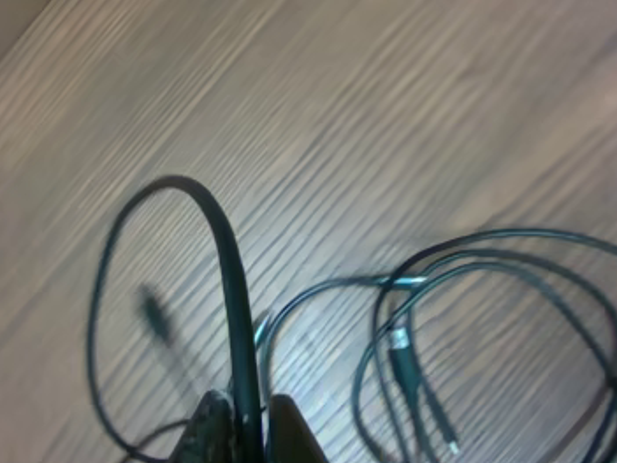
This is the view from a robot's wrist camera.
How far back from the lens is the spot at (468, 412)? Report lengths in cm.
37.5cm
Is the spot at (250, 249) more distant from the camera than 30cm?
yes
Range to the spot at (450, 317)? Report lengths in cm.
38.4cm
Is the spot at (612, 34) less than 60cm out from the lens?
yes
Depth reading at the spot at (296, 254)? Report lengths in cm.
40.4cm
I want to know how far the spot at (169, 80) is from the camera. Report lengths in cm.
43.6cm
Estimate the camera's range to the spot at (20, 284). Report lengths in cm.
43.2cm
